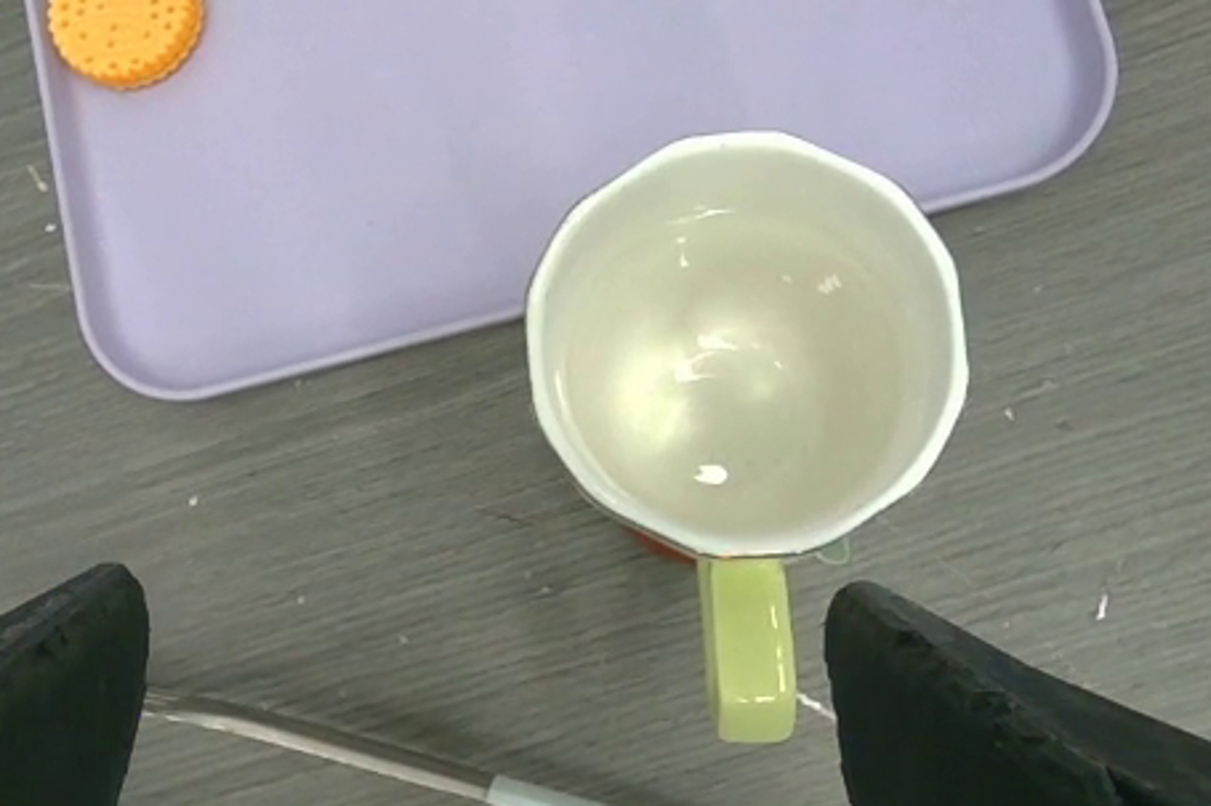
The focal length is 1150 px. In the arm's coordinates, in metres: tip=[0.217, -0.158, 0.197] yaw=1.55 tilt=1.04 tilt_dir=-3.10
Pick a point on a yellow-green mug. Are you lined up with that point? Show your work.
Yellow-green mug: pixel (749, 339)
Where the gripper would land, going straight down: (562, 633)
Offset right in the picture ≈ 0.053 m
Offset up in the picture ≈ 0.080 m
Picture right, in the arm's axes = (cos(yaw), sin(yaw)) = (cos(1.55), sin(1.55)) = (0.021, 1.000)
Picture up, in the arm's axes = (-sin(yaw), cos(yaw)) = (-1.000, 0.021)
Move = offset right × picture right + offset up × picture up = 0.053 × (0.021, 1.000) + 0.080 × (-1.000, 0.021) = (-0.079, 0.055) m
Target = tip + move = (0.217, -0.158) + (-0.079, 0.055) = (0.138, -0.103) m
Distance to move = √((-0.079)² + 0.055²) = 0.096 m
Lined up (within 0.02 m)? 0.096 ≥ 0.02, so no
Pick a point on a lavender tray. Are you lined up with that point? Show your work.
Lavender tray: pixel (435, 86)
Where the gripper would land, going straight down: (562, 633)
Offset right in the picture ≈ -0.036 m
Offset up in the picture ≈ 0.166 m
Picture right, in the arm's axes = (cos(yaw), sin(yaw)) = (cos(1.55), sin(1.55)) = (0.021, 1.000)
Picture up, in the arm's axes = (-sin(yaw), cos(yaw)) = (-1.000, 0.021)
Move = offset right × picture right + offset up × picture up = -0.036 × (0.021, 1.000) + 0.166 × (-1.000, 0.021) = (-0.167, -0.033) m
Target = tip + move = (0.217, -0.158) + (-0.167, -0.033) = (0.050, -0.191) m
Distance to move = √((-0.167)² + (-0.033)²) = 0.170 m
Lined up (within 0.02 m)? 0.170 ≥ 0.02, so no
